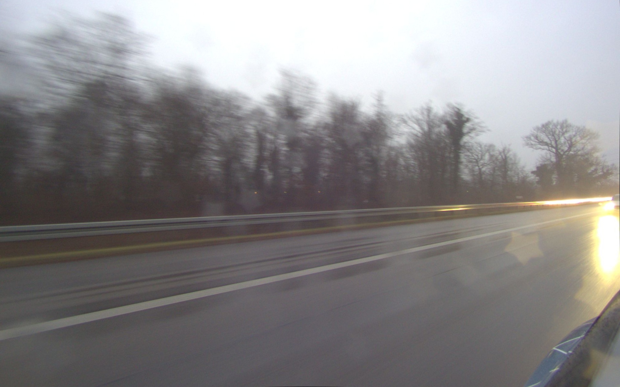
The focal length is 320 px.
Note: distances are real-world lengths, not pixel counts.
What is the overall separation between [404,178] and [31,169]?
154 feet

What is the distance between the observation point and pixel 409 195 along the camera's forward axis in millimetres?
34359

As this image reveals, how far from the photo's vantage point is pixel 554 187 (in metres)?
75.7

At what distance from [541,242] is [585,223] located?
870 cm

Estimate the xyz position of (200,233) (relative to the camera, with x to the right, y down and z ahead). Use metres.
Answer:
(-4.69, 1.84, 14.20)

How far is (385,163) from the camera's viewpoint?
4385 cm

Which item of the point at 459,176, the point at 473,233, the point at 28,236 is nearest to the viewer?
the point at 28,236

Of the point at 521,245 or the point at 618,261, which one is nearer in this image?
the point at 618,261

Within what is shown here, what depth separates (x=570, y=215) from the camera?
20642 millimetres

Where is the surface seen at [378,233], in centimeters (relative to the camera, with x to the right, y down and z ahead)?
(263, 151, 1160)

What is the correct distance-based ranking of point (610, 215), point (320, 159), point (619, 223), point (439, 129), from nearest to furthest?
point (619, 223) < point (610, 215) < point (320, 159) < point (439, 129)

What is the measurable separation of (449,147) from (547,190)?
4098cm

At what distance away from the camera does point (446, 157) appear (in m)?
55.2

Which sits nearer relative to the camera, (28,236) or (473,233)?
(28,236)

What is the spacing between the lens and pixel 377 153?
149 feet

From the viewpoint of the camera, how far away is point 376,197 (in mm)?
45079

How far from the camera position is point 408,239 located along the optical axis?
10162mm

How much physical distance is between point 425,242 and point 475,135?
55.8 metres

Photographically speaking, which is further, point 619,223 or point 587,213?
point 587,213

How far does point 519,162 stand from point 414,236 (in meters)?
70.2

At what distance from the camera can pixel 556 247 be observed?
8.77m

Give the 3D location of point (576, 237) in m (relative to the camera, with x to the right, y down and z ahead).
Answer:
(9.06, 1.53, 10.73)

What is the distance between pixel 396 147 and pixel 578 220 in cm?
3725
